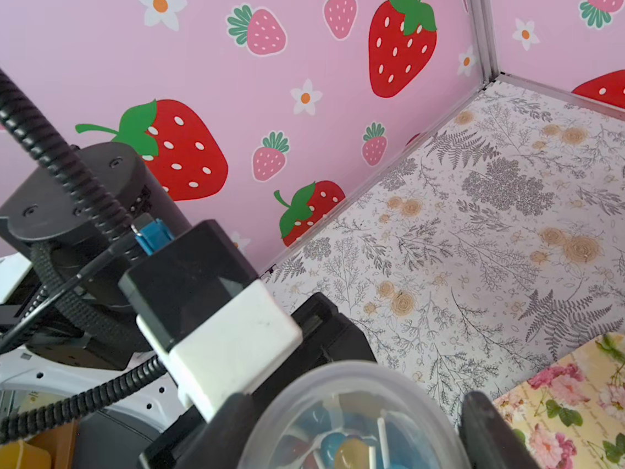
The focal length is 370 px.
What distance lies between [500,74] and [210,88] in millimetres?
627

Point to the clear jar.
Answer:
(354, 454)

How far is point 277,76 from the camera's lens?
644mm

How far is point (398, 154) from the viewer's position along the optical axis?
33.07 inches

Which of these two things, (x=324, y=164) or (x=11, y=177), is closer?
(x=11, y=177)

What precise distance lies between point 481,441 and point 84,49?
62.9 centimetres

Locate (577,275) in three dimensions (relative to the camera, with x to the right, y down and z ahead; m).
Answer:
(0.363, 0.052, 0.469)

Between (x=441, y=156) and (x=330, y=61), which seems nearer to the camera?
(x=330, y=61)

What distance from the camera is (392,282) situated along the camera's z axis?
24.03 inches

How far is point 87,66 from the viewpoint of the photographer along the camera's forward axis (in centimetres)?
53.8

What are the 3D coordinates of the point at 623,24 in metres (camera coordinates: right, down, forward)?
(0.486, -0.305, 0.502)

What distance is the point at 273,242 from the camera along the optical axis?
32.42 inches

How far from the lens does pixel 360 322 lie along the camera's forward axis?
0.601 m

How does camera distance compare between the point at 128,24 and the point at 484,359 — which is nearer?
the point at 484,359

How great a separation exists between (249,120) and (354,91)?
0.214 m

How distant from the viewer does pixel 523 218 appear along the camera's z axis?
554 millimetres

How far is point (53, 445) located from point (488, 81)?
3.647 ft

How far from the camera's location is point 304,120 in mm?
705
